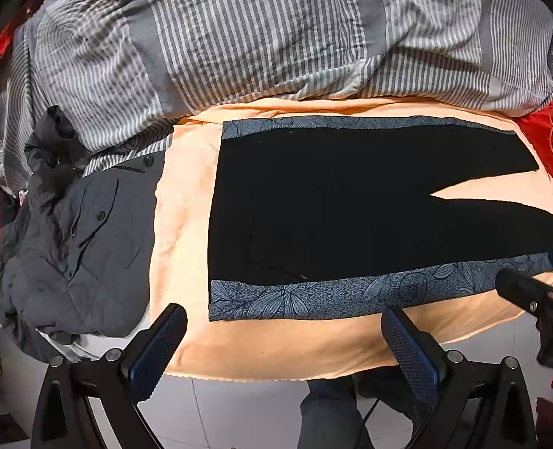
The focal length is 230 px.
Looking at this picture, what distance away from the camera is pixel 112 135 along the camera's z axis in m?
0.422

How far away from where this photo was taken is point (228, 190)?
14.79 inches

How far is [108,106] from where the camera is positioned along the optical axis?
0.370 m

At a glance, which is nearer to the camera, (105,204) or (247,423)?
(105,204)

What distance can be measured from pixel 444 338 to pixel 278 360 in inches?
11.84

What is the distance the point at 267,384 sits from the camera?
702 millimetres

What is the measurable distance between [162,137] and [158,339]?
0.494 m

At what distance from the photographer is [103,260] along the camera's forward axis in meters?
0.359

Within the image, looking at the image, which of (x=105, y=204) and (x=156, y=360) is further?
(x=105, y=204)

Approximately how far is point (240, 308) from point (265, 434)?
77.6 cm

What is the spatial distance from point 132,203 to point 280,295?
1.112 feet

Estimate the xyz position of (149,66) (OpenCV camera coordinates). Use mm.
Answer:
(-252, -316, 334)

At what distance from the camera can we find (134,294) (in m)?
0.327

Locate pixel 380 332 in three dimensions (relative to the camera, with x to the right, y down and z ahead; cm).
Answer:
(15.7, 16.1, 30.0)

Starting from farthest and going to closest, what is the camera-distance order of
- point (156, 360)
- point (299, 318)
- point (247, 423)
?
point (247, 423) → point (299, 318) → point (156, 360)

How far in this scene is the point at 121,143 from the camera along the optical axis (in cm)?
45.8

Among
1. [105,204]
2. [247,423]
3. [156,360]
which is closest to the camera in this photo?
[156,360]

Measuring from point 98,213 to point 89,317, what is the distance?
218 millimetres

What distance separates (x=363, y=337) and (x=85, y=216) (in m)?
0.604

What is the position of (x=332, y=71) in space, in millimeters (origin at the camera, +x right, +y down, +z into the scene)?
(107, -304, 381)

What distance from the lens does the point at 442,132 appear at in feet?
1.262

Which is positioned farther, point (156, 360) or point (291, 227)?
point (291, 227)

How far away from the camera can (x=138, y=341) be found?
0.076 metres
